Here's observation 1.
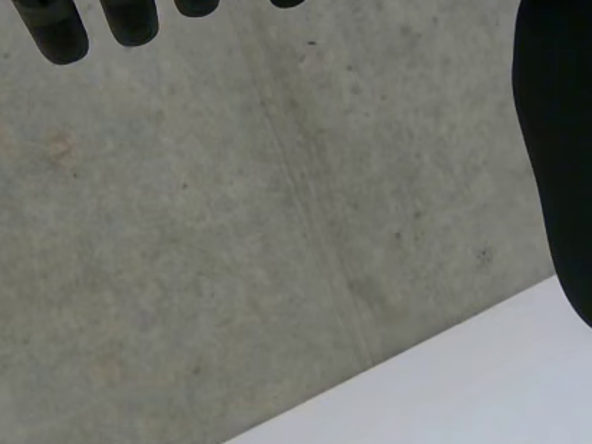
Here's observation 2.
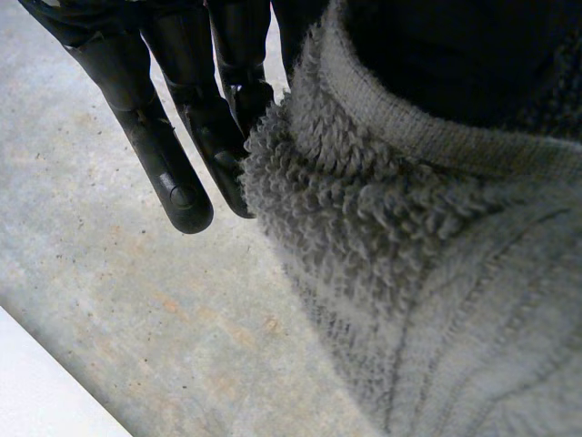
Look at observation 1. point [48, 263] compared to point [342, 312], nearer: Point [48, 263].
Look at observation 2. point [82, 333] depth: 71.6 centimeters.
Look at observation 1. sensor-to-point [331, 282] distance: 73.9 centimeters.
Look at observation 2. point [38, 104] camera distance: 84.3 centimeters.
